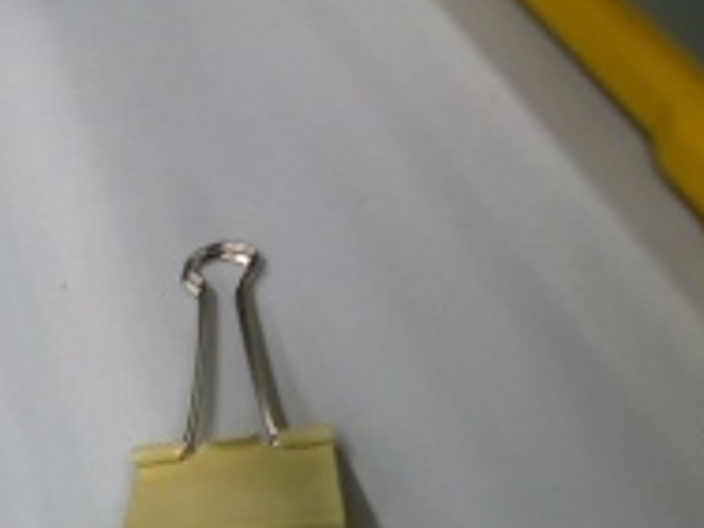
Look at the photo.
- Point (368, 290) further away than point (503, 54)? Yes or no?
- No
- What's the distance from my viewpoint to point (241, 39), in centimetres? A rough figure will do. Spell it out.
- Twenty-four centimetres
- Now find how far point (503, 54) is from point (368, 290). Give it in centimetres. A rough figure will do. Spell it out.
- Nine centimetres
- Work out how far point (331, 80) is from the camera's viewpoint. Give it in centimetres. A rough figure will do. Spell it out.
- Twenty-three centimetres
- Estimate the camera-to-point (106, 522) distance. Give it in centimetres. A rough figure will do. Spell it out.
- Seventeen centimetres
